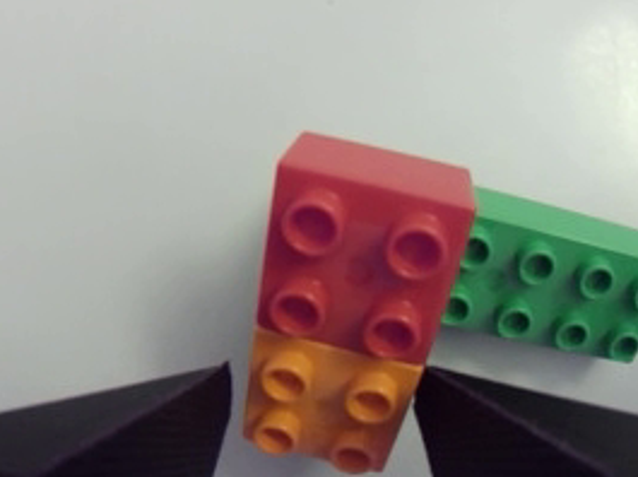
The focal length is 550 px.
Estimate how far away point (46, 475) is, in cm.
5.3
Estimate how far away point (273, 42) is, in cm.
16.0
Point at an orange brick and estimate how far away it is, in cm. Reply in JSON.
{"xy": [333, 401], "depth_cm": 12.4}
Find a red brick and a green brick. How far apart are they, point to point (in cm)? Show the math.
Red brick: at (357, 263), depth: about 11.0 cm
Green brick: at (562, 292), depth: about 12.2 cm
Gap in the image plane: about 5.1 cm
Depth gap = 12.2 - 11.0 = 1.2 cm
Straight-line distance = sqrt(gap in the image plane^2 + depth gap^2) = sqrt(5.1^2 + 1.2^2) = 5.2 cm
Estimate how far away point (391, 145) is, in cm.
15.4
